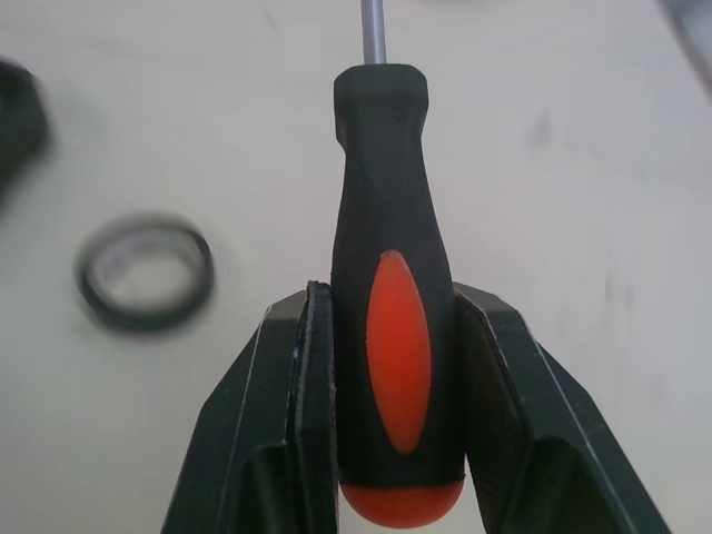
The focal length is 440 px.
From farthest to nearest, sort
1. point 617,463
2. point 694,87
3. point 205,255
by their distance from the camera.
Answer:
point 694,87, point 205,255, point 617,463

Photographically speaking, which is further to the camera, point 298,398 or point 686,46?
point 686,46

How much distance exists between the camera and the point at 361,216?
0.084 m

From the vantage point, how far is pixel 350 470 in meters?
0.076

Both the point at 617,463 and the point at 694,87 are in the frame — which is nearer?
the point at 617,463

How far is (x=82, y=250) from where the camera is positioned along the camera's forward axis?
0.594ft

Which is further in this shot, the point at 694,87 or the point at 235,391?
the point at 694,87

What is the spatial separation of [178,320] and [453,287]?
4.79 inches

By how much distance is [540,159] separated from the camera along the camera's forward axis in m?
0.254

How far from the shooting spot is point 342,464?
7.6 cm

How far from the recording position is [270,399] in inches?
2.36

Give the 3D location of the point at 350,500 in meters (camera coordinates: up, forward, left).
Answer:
(-0.041, 0.077, 0.001)

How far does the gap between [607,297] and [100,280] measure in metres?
0.221

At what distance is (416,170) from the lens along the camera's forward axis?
88 mm

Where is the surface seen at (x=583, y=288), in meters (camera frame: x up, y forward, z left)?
(-0.009, 0.202, -0.106)

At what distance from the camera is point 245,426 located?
0.190 feet

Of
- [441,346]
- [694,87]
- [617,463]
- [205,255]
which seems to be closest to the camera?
[617,463]

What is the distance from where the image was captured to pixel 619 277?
0.209 metres

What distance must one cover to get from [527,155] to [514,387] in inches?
8.92

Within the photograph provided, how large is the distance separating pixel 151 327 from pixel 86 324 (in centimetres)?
2.4

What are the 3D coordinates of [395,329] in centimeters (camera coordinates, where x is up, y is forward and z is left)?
(-1.0, 7.6, -0.7)

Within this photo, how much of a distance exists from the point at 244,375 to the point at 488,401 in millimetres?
36

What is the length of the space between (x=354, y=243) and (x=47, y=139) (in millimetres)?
187
